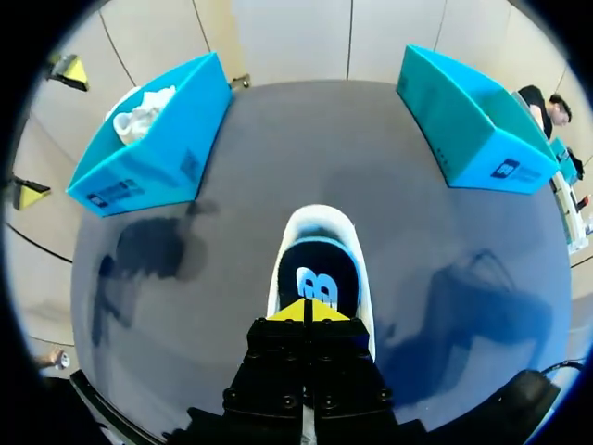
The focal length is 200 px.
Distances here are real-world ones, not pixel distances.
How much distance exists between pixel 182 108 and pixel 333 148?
0.246 m

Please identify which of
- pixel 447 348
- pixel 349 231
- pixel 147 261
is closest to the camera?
pixel 349 231

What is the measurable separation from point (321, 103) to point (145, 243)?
42.6cm

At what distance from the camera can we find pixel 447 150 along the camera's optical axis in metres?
0.241

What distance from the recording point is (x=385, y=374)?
6.80 inches

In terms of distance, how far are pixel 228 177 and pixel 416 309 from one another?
32.5 centimetres

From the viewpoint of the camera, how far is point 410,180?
263mm

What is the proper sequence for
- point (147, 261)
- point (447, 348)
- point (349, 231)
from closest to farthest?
point (349, 231) < point (447, 348) < point (147, 261)

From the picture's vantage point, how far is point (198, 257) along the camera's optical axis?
0.779 ft

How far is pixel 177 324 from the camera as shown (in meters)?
0.203

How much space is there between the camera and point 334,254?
0.384 feet

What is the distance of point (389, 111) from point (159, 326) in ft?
1.848

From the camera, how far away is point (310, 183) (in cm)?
26.8

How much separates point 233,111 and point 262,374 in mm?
449

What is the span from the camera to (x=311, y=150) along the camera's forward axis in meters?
0.290

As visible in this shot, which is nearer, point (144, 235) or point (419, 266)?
point (419, 266)

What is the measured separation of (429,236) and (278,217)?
207mm

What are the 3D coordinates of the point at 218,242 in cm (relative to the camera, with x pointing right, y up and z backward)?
(-12.3, -1.9, -24.4)

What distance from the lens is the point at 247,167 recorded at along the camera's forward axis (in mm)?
286

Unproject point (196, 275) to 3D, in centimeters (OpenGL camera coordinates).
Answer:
(-15.2, -6.5, -22.8)

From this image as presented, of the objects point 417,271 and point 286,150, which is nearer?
point 417,271

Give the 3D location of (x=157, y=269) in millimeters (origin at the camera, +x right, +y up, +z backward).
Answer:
(-236, -64, -233)

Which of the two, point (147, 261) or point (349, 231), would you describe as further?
point (147, 261)
